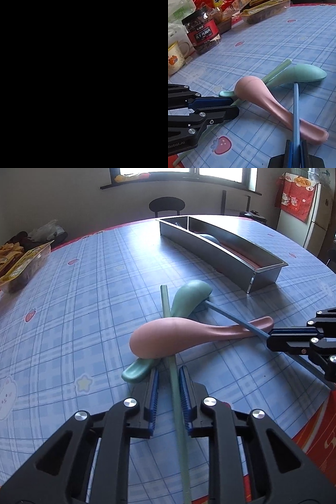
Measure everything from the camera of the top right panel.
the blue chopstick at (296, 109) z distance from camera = 143 mm.
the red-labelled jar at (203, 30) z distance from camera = 438 mm.
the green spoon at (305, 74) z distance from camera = 172 mm.
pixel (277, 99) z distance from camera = 183 mm.
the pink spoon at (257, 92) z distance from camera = 175 mm.
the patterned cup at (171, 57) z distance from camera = 436 mm.
